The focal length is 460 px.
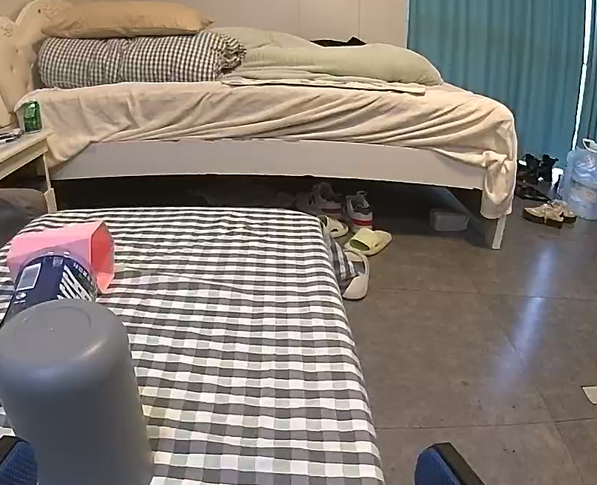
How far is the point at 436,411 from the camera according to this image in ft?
3.198

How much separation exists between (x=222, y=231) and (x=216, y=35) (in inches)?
60.08

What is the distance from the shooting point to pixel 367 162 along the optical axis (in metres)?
1.660

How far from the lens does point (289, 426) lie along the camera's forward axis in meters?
0.267

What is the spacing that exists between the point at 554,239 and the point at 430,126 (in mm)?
995

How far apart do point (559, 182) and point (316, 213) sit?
197.2 centimetres

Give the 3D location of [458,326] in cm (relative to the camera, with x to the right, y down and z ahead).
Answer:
(48.7, 23.6, 129.8)

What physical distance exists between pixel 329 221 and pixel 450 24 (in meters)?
2.071

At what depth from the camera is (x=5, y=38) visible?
58.04 inches

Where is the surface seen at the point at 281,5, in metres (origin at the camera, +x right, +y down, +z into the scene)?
(-0.060, -1.594, 2.762)

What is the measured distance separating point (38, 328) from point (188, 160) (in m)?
1.516

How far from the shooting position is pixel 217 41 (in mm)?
1752

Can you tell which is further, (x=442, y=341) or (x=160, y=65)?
(x=160, y=65)

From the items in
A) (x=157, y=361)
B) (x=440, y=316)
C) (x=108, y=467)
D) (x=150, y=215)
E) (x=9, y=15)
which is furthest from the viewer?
(x=9, y=15)

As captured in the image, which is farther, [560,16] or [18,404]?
[560,16]

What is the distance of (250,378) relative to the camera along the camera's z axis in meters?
0.305

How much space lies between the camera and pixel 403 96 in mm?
1619

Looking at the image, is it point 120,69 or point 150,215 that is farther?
point 120,69

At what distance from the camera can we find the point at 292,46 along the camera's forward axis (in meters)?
2.275

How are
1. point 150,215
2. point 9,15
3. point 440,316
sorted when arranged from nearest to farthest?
point 150,215
point 440,316
point 9,15

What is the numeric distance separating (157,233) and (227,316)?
19.7 centimetres

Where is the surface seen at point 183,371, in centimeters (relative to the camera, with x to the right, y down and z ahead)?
(-8.1, 9.1, 30.6)

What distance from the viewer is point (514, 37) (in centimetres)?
289.3
